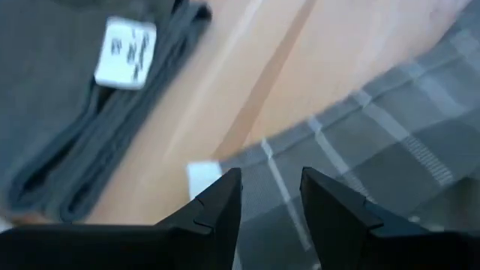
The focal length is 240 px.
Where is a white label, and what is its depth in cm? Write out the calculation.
Pixel: (125, 59)
Edges: (102, 48), (151, 60)
Apparent span = sqrt((151 - 102)**2 + (60 - 48)**2) = 50 px
Real span ~ 3.6 cm
Distance from the camera = focal length * real span / apparent span = 240 * 3.6 / 50 = 17.3 cm
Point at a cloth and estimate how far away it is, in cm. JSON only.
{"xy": [70, 119], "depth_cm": 16.2}
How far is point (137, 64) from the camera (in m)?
0.17
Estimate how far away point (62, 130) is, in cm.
15.7
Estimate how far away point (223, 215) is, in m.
0.07
